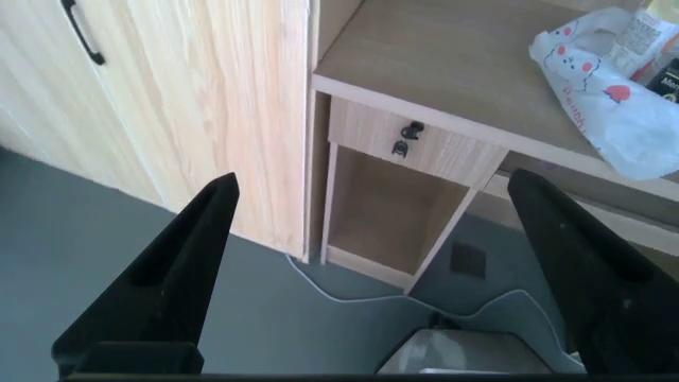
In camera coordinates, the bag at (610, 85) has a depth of 44.8 centimeters.
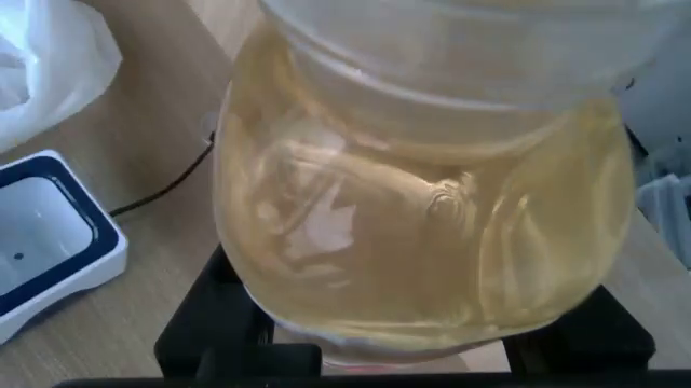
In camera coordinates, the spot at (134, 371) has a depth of 26.9 centimeters.
